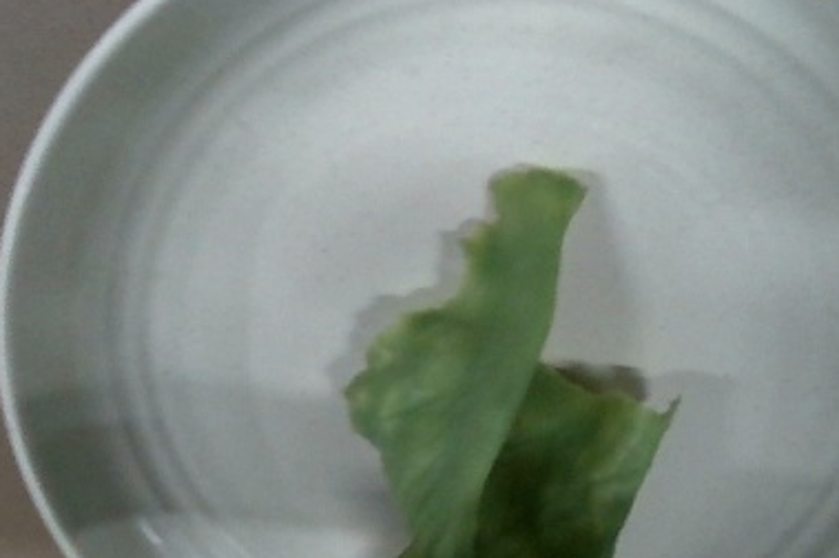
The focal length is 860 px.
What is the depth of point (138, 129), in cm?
15.7
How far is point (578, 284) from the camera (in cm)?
17.4
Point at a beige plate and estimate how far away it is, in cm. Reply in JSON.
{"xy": [820, 235], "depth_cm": 16.1}
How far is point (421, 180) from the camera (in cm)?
16.8
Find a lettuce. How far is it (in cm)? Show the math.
Location: (499, 501)
Opposite edges: (361, 434), (639, 488)
Size in pixels = √((639 − 361)² + (488 − 434)²) = 283 px
Actual size ≈ 5.4 cm
Distance = focal length × actual size ÷ size in pixels = 860 × 5.4 ÷ 283 = 16.4 cm
